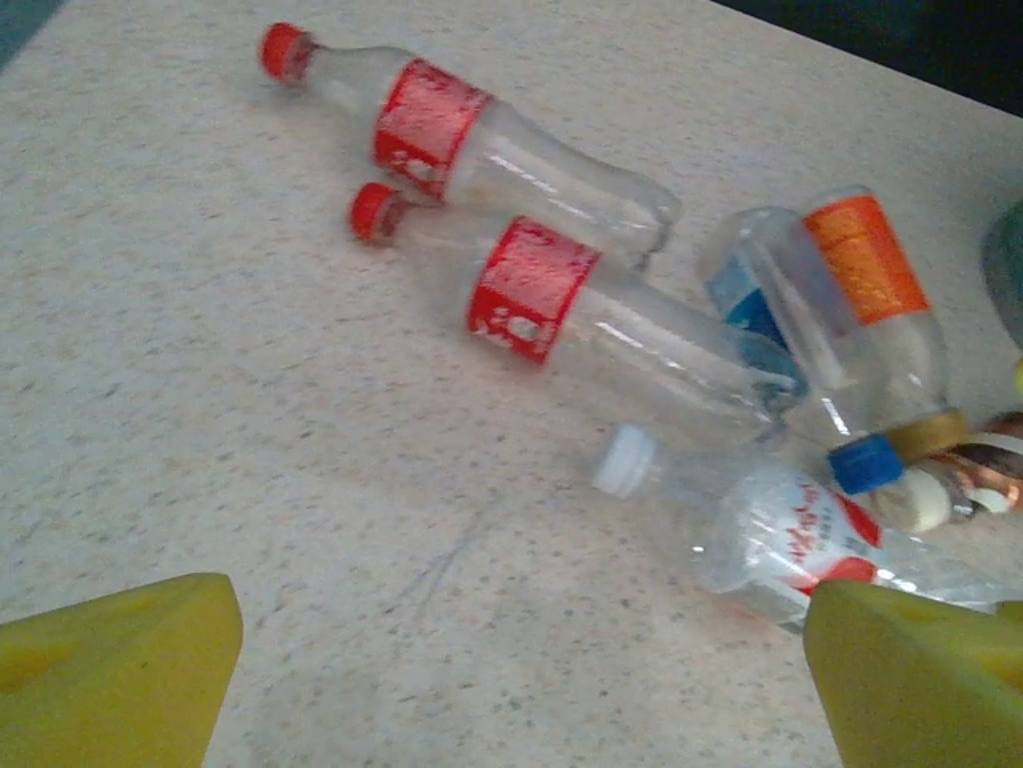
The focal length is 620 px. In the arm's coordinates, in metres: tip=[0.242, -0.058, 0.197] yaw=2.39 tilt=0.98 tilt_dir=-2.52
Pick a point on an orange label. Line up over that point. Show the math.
Orange label: at (863, 256)
Going straight down, the gripper lands at: (397, 668)
Gap right in the image ≈ 0.233 m
Gap up in the image ≈ 0.211 m
Image right, in the arm's axes = (cos(yaw), sin(yaw)) = (cos(2.39), sin(2.39)) = (-0.731, 0.683)
Image up, in the arm's axes = (-sin(yaw), cos(yaw)) = (-0.683, -0.731)
Move = gap right × image right + gap up × image up = 0.233 × (-0.731, 0.683) + 0.211 × (-0.683, -0.731) = (-0.314, 0.005) m
Goal = tip + move = (0.242, -0.058) + (-0.314, 0.005) = (-0.072, -0.053) m
Distance to move = √((-0.314)² + 0.005²) = 0.314 m
Lined up to begin with (within 0.02 m)? 0.314 ≥ 0.02, so no
